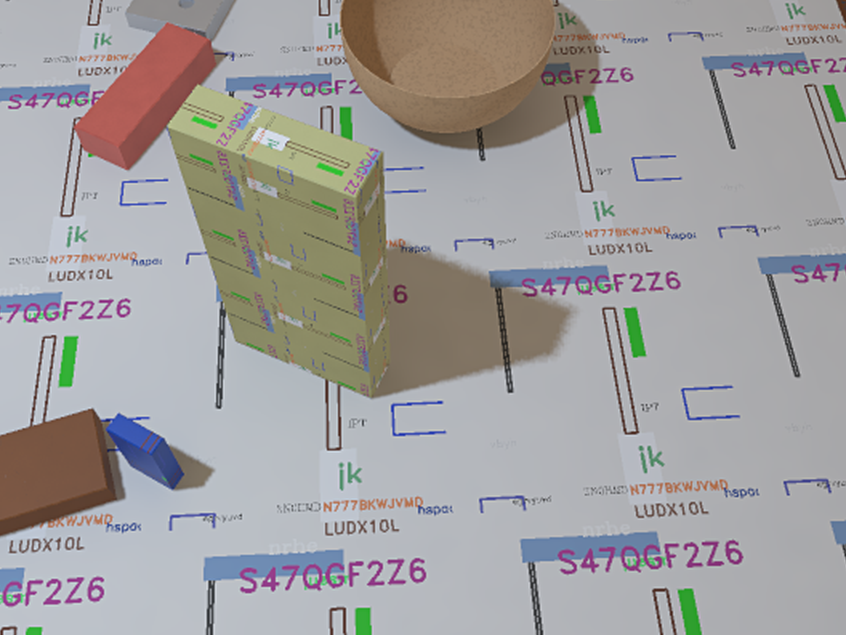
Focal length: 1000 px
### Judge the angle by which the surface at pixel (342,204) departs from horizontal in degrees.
90

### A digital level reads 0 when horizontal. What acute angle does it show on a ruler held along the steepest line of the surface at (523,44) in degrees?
57

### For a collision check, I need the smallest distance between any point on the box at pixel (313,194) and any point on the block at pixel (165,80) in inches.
6.3

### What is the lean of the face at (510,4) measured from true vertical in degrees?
20

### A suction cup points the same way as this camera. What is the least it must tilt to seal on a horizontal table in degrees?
29

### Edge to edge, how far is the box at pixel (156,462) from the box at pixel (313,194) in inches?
3.7

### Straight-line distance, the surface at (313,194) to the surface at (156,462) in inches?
8.3

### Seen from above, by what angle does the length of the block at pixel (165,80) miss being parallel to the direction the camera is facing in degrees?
26

